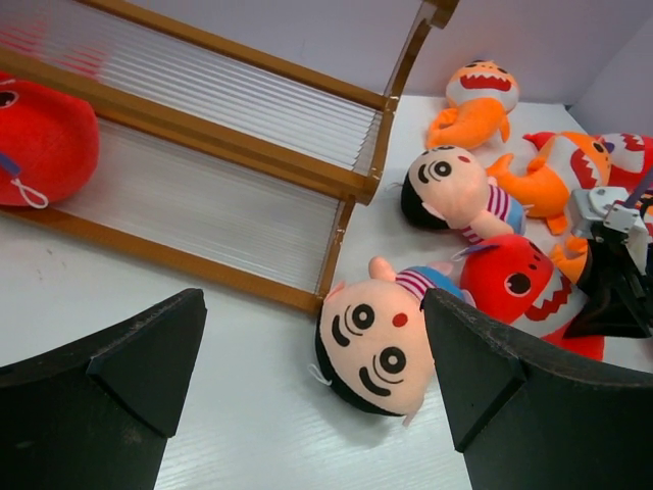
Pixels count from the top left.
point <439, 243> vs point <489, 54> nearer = point <439, 243>
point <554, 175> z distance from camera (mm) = 580
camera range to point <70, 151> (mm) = 346
